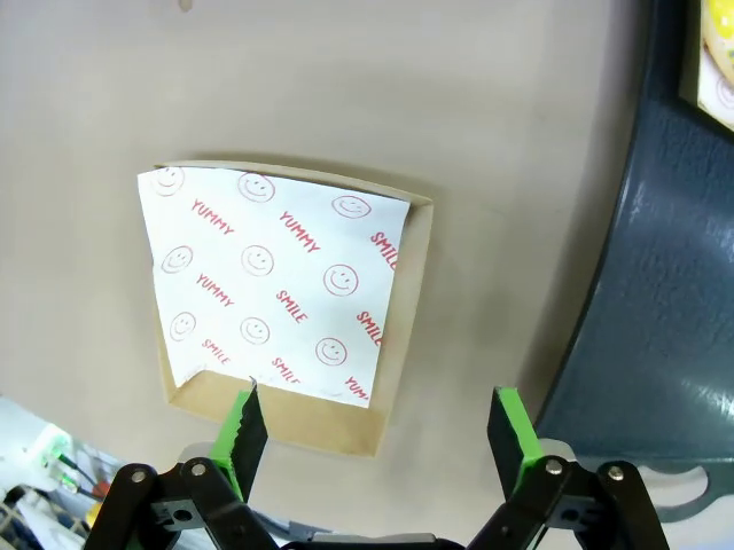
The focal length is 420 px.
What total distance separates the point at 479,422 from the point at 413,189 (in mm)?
141

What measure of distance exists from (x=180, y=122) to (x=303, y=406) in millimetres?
175

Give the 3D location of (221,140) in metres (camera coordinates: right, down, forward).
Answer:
(-0.075, -0.073, 0.194)

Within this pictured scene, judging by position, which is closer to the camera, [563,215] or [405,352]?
[563,215]

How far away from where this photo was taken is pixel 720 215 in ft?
0.538

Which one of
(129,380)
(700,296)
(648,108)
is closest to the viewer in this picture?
(648,108)

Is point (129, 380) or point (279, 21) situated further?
point (129, 380)

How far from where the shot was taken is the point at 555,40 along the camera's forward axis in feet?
0.511

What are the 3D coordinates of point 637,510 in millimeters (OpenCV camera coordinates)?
(66, 55, 76)

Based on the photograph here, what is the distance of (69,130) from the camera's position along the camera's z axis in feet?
0.659

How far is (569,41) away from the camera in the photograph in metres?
0.154

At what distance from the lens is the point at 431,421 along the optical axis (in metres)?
0.237

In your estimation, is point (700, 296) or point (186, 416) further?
point (186, 416)

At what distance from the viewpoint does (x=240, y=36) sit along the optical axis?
0.173 meters

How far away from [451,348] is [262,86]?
0.167 meters

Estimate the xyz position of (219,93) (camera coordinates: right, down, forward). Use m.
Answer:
(-0.075, -0.097, 0.185)

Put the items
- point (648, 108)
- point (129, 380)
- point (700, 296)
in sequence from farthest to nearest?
point (129, 380) → point (700, 296) → point (648, 108)

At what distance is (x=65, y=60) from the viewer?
0.184m

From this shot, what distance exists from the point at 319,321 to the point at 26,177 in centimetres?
23.7

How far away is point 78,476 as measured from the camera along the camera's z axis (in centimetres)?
50.5

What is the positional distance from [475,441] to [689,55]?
24.4 centimetres

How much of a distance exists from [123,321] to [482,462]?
254 millimetres

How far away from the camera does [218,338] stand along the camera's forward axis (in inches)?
9.17
